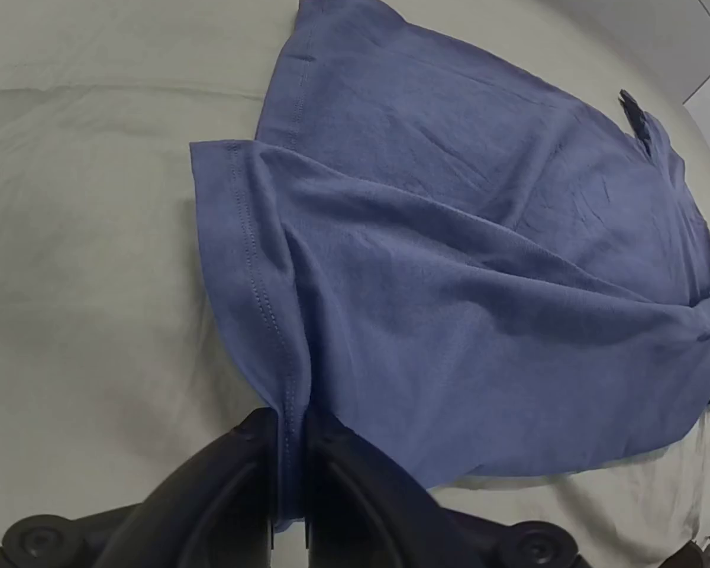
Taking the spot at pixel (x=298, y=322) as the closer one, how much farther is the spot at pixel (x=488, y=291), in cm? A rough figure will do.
~4 cm
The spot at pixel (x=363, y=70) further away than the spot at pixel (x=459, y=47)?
no
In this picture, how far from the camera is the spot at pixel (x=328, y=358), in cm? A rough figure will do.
~12 cm
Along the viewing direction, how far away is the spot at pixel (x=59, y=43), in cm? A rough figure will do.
~13 cm
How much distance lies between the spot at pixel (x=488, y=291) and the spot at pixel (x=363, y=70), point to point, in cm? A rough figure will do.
~15 cm
